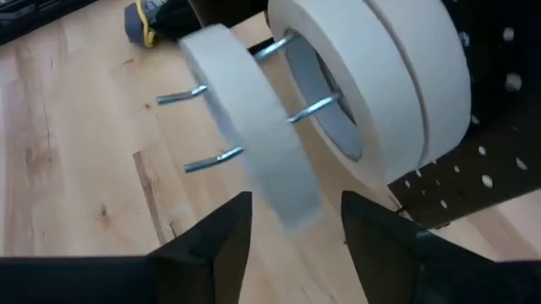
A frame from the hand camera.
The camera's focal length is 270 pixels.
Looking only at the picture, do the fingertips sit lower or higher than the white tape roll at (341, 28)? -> lower
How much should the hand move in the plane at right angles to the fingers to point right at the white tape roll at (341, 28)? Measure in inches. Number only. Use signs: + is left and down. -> -0.5, -2.5
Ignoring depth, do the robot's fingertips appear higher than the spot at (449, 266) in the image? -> yes
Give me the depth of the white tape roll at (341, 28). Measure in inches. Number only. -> 3.7
